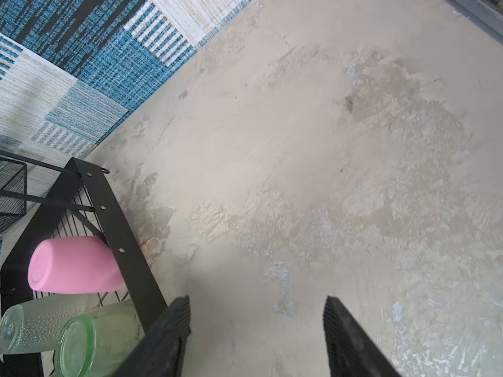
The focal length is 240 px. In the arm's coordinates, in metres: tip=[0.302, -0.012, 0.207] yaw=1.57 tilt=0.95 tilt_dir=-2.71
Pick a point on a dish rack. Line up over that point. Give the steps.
Dish rack: pixel (124, 239)
Where the gripper would land: (347, 289)
Offset right in the image ≈ -0.312 m
Offset up in the image ≈ 0.063 m
Image right, in the arm's axes = (cos(yaw), sin(yaw)) = (cos(1.57), sin(1.57)) = (0.001, 1.000)
Image up, in the arm's axes = (-sin(yaw), cos(yaw)) = (-1.000, 0.001)
Move = offset right × image right + offset up × image up = -0.312 × (0.001, 1.000) + 0.063 × (-1.000, 0.001) = (-0.063, -0.312) m
New position = tip + move = (0.302, -0.012) + (-0.063, -0.312) = (0.239, -0.324) m
Length of the move = √((-0.063)² + (-0.312)²) = 0.318 m
Lined up before the move (within 0.02 m)? 0.318 ≥ 0.02, so no
